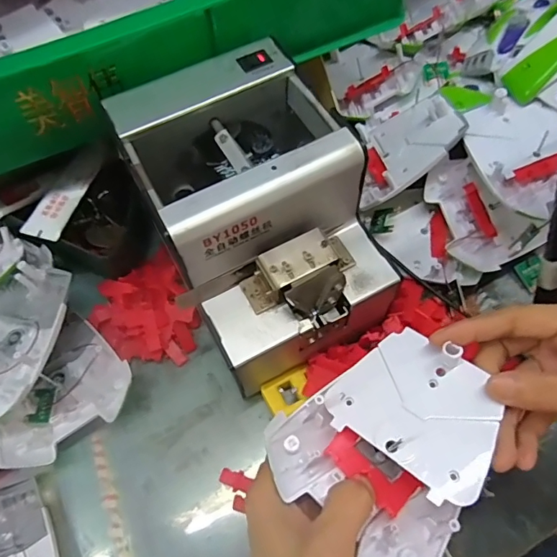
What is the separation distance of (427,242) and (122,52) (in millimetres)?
265

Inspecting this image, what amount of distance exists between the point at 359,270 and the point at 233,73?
150 millimetres

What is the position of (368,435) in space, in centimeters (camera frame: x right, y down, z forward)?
(4.6, 8.0, 23.6)

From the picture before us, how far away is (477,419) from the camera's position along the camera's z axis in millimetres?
231

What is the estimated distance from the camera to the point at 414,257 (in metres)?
0.38

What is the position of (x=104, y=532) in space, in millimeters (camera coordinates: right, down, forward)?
(-116, 170, 310)

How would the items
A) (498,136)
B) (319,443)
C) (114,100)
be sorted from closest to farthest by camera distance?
(319,443) < (114,100) < (498,136)

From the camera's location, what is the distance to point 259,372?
1.086ft

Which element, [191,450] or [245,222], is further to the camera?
[191,450]

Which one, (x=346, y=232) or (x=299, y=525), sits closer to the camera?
(x=299, y=525)

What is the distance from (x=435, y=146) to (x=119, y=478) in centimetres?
33.8

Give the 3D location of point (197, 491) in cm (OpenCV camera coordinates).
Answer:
(-5.6, 14.8, 32.2)

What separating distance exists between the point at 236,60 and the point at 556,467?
0.35m

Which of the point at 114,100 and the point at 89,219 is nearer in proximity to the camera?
the point at 114,100

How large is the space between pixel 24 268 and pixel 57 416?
0.11 metres

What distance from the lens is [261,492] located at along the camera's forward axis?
9.11 inches

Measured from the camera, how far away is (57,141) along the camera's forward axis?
355 millimetres

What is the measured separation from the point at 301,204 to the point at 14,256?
228mm

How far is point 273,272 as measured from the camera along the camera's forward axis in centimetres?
27.6

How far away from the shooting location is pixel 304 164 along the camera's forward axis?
0.26 meters

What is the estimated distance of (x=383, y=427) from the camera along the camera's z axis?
23.8 centimetres

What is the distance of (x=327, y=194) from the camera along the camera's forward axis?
0.31 metres

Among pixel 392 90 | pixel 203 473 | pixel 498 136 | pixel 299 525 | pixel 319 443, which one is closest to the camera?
pixel 299 525
